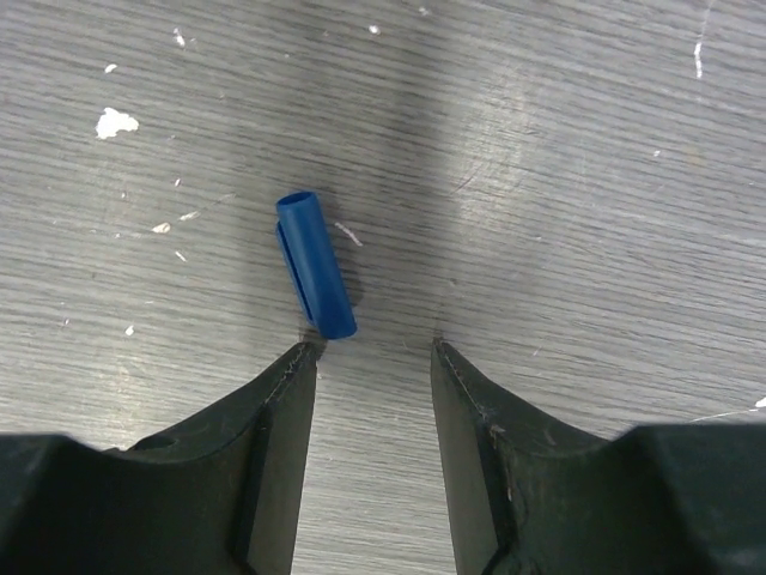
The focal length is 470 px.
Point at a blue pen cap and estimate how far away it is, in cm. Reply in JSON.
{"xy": [302, 228], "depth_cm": 12.0}
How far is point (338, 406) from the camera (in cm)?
16.3
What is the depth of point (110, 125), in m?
0.116
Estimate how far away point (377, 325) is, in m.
0.146
